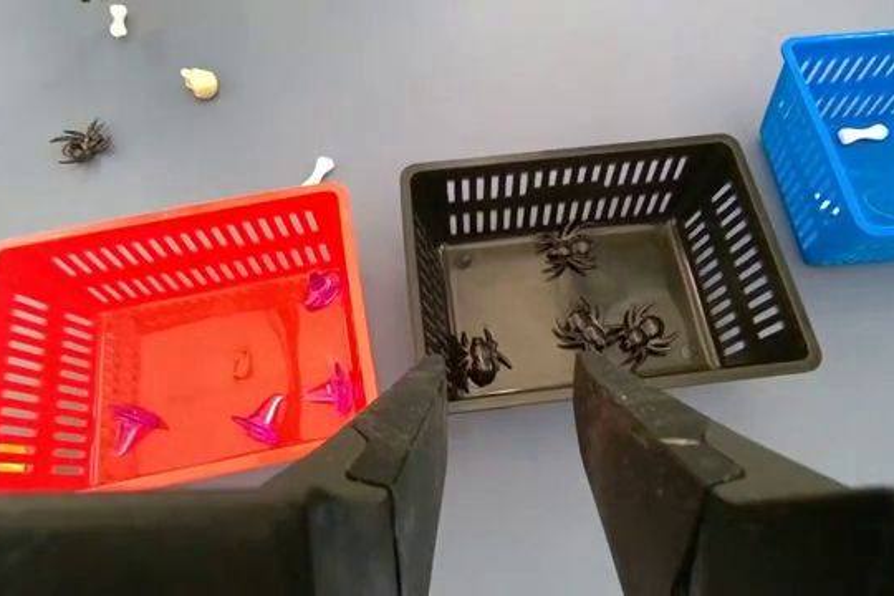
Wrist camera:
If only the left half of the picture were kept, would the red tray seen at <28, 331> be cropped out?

no

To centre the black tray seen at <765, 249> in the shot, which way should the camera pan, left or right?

right

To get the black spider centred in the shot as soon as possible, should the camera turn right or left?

left

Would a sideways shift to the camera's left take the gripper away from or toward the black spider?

toward

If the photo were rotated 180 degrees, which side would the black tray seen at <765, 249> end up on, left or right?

left

